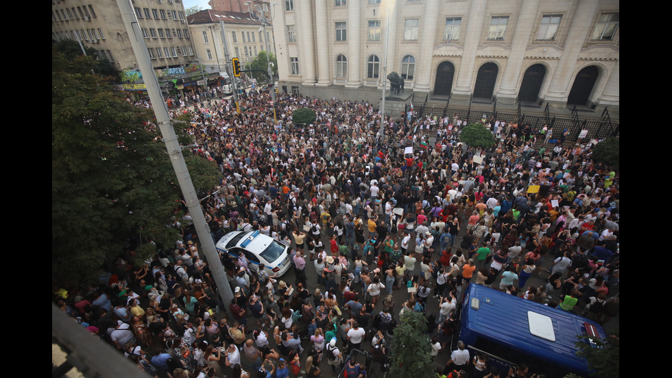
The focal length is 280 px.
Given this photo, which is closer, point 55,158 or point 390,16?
point 55,158

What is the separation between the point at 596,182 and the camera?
12930mm

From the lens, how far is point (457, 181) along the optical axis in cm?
1387

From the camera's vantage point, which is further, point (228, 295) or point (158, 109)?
point (228, 295)

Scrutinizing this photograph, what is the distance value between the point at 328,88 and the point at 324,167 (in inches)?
808

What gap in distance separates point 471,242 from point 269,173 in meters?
10.4

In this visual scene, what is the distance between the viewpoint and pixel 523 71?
26438 mm

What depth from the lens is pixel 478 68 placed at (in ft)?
91.8

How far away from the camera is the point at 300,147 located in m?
18.6

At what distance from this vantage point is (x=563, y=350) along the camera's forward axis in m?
5.85

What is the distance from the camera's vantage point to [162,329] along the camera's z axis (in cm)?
710

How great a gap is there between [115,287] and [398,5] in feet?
103

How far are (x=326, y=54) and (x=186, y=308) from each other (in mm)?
30625

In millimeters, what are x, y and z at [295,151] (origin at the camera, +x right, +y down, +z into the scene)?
(-2578, -2380, 18172)

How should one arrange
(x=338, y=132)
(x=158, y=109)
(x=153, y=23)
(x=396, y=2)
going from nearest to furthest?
(x=158, y=109)
(x=338, y=132)
(x=396, y=2)
(x=153, y=23)

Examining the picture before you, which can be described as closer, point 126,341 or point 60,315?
point 60,315

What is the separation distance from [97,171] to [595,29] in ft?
111

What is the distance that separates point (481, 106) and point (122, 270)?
29.2 m

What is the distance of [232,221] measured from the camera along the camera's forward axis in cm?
1168

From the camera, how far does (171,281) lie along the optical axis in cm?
861

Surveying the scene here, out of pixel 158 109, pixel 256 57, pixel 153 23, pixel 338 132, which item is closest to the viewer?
pixel 158 109

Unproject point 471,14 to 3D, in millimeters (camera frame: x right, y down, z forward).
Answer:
(12199, -15689, 25469)

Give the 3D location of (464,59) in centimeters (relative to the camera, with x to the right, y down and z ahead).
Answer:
(1251, -1261, 2752)
